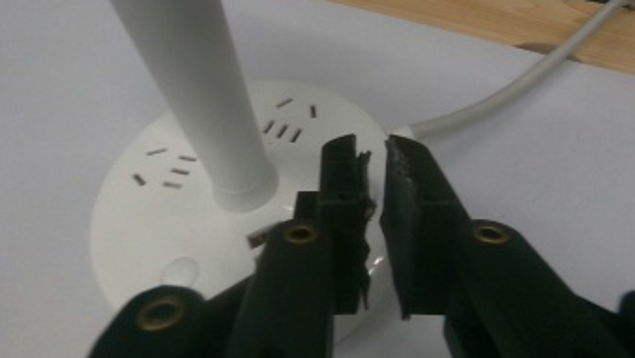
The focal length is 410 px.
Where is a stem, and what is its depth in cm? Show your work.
Location: (178, 57)
Edge pixels: (150, 74), (229, 31)
Size in the image = √((229 − 150)² + (74 − 31)²) = 90 px
True size ≈ 2.2 cm
Depth = focal length × true size / size in the image = 410 × 2.2 / 90 = 10.0 cm
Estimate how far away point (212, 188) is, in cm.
14.6
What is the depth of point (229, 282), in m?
0.13
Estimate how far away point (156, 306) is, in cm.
5.6
